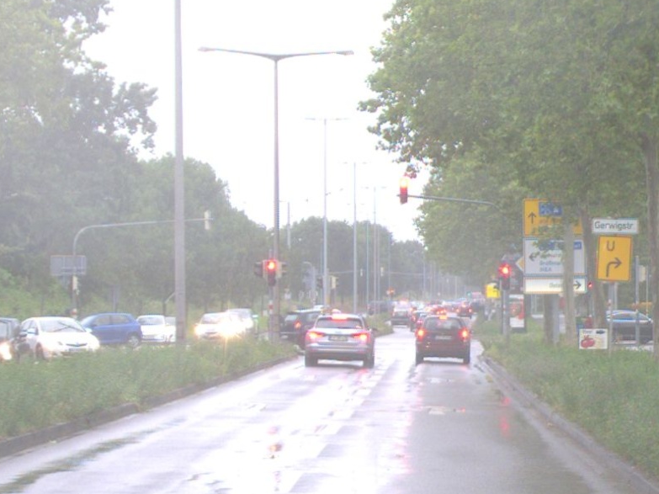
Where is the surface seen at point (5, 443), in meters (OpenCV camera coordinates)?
(-3.14, 1.89, 28.08)

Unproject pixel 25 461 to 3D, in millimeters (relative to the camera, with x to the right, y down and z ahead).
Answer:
(-2903, 2037, 27632)

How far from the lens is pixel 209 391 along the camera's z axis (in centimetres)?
4998

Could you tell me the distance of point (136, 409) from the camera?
39264 millimetres

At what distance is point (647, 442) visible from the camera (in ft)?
88.1

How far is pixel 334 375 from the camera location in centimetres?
7836

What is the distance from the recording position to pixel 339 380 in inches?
3095

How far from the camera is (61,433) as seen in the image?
1256 inches

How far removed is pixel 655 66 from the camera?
37.8 m

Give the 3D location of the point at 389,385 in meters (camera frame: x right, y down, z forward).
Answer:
(1.62, 3.75, 78.49)

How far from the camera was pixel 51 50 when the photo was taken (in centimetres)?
7896

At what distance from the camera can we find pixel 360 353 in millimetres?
78665
